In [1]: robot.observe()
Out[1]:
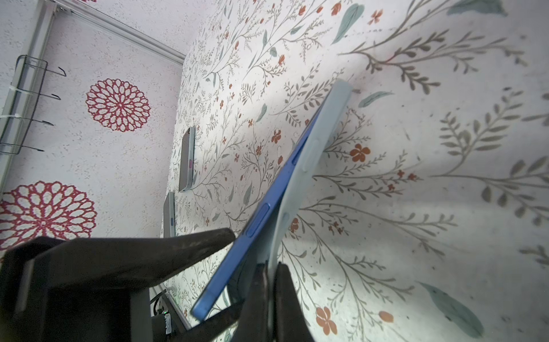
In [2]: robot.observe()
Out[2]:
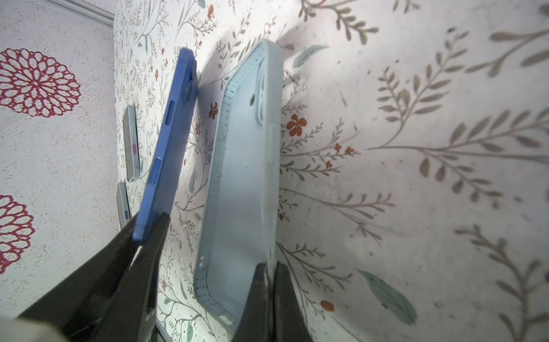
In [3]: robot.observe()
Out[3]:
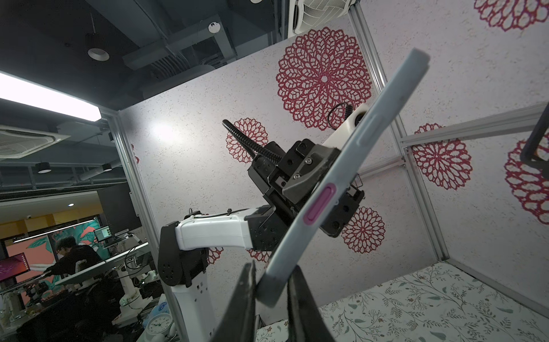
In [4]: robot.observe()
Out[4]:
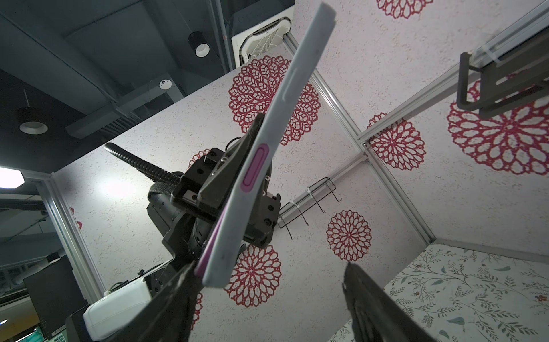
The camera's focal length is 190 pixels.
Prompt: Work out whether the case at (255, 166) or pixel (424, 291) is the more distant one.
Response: It would be pixel (424, 291).

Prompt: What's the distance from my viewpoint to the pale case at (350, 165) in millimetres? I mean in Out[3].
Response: 85 mm from the camera.

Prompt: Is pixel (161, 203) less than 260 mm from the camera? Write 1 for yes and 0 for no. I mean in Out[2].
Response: 1

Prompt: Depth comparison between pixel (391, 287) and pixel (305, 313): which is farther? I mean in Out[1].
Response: pixel (305, 313)

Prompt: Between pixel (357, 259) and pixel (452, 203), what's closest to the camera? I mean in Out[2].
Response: Pixel (452, 203), by the look of it.

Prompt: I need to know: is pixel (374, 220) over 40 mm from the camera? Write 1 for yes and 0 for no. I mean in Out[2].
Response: 1

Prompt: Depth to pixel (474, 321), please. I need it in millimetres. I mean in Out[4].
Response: Approximately 391 mm.

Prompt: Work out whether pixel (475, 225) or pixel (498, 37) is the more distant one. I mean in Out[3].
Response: pixel (475, 225)

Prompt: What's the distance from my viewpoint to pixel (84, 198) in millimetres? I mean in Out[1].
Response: Somewhere near 567 mm.

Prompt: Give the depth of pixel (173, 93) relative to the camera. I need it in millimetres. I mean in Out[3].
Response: 782 mm, roughly.

